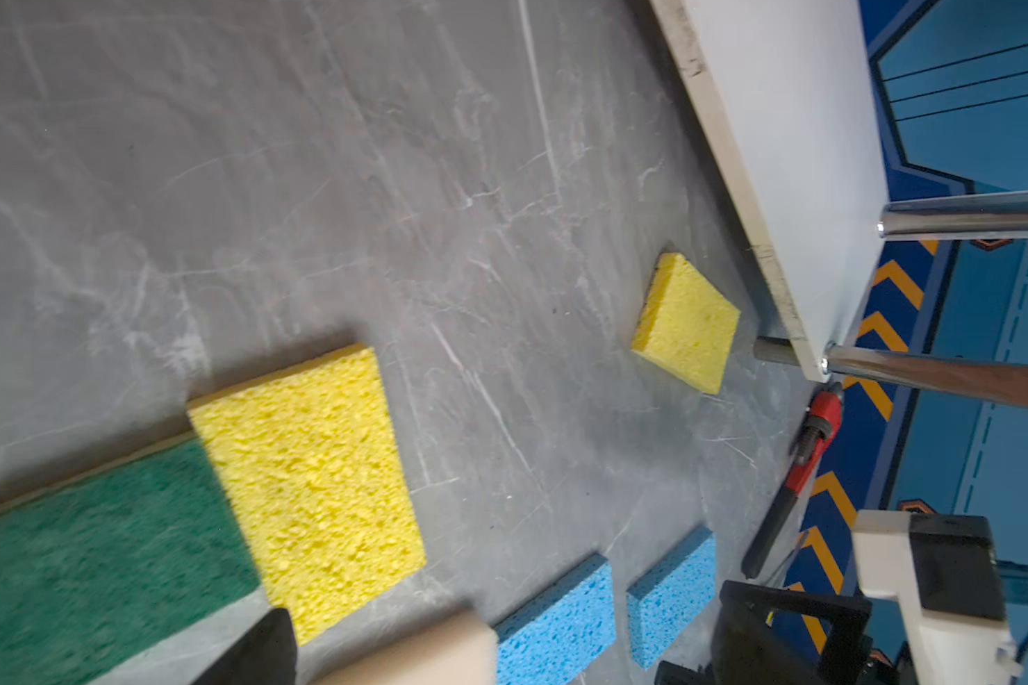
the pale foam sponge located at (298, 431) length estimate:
119 mm.
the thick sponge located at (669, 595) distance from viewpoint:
431 mm.
